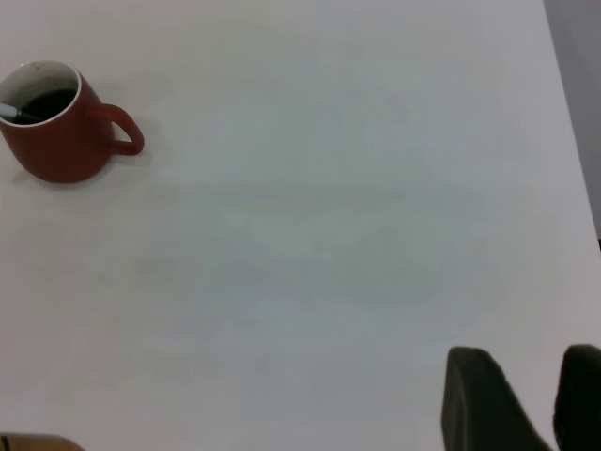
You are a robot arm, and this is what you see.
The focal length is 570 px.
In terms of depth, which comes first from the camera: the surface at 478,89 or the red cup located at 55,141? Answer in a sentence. Comparing how far the surface at 478,89 and the red cup located at 55,141 are from the camera, the nearer is the red cup located at 55,141.
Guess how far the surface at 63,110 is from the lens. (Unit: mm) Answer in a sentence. Along the camera's viewing axis, the surface at 63,110 is 549 mm out.
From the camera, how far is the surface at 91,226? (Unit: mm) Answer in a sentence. From where the picture was taken, the surface at 91,226 is about 550 mm away.
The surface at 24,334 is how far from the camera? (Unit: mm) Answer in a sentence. The surface at 24,334 is at a depth of 498 mm.
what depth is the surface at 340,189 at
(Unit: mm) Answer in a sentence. The surface at 340,189 has a depth from the camera of 566 mm.
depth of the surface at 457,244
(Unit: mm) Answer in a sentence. The surface at 457,244 is at a depth of 534 mm.
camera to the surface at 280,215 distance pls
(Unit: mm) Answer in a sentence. Seen from the camera, the surface at 280,215 lies at a depth of 552 mm.
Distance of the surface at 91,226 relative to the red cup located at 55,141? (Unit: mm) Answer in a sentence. The red cup located at 55,141 and the surface at 91,226 sit about 85 mm from each other.
